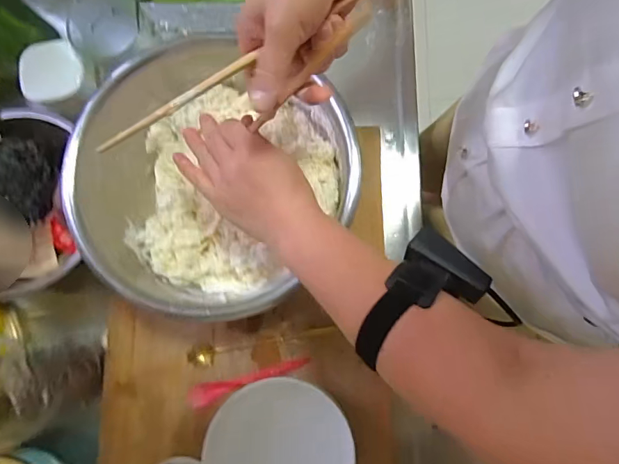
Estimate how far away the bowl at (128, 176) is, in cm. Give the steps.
Edges: (62, 178), (360, 178)
True size across the line of sight ≈ 33.1 cm
Size in pixels = 360 − 62 = 298 px
Focal length ≈ 440 px
Depth = focal length × true size / size in pixels = 440 × 33.1 / 298 = 48.9 cm
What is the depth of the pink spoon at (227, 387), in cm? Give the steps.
Edges: (190, 403), (306, 357)
True size across the line of sight ≈ 14.2 cm
Size in pixels = √((306 − 190)² + (403 − 357)²) = 125 px
Depth = focal length × true size / size in pixels = 440 × 14.2 / 125 = 50.0 cm
